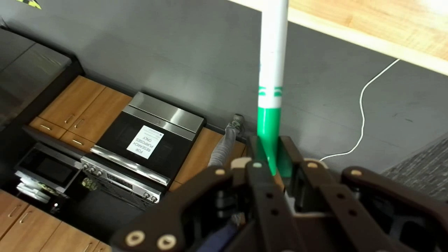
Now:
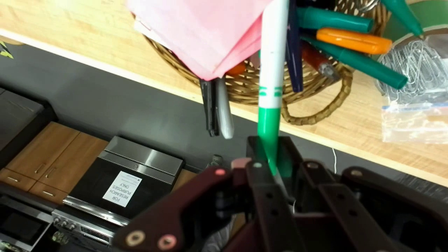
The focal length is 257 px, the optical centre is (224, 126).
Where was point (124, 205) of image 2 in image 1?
[147, 157]
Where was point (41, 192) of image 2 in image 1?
[70, 141]
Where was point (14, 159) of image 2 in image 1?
[46, 109]
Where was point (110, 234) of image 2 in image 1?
[134, 182]
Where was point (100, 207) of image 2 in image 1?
[124, 157]
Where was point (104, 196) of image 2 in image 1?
[128, 148]
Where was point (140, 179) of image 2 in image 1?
[162, 134]
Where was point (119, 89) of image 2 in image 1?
[142, 42]
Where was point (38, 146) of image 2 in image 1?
[67, 98]
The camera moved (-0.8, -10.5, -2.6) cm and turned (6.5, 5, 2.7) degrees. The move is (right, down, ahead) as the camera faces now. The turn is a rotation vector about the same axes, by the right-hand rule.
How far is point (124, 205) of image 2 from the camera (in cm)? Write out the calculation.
Match in image 1: (147, 157)
Lens distortion: small
Corrected for the turn = (147, 157) rotated by (-6.5, -5, -2.7) degrees = (122, 193)
Parallax in y = 193 - 205 = -12 px
Pixels from centre = 193 - 126 = 67 px
Depth = (focal length * move down - pixels from centre * move ahead) / parallax = (257 * (-10.5) - 67 * (-2.6)) / (-12) = (-2698.5 - (-174.2)) / (-12) = -2524.3 / (-12) = 210.4 cm
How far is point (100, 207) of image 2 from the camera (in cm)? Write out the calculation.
Match in image 1: (124, 157)
Lens distortion: small
Corrected for the turn = (124, 157) rotated by (-6.5, -5, -2.7) degrees = (97, 195)
Parallax in y = 195 - 207 = -12 px
Pixels from centre = 195 - 126 = 69 px
Depth = (focal length * move down - pixels from centre * move ahead) / parallax = (257 * (-10.5) - 69 * (-2.6)) / (-12) = (-2698.5 - (-179.4)) / (-12) = -2519.1 / (-12) = 209.9 cm
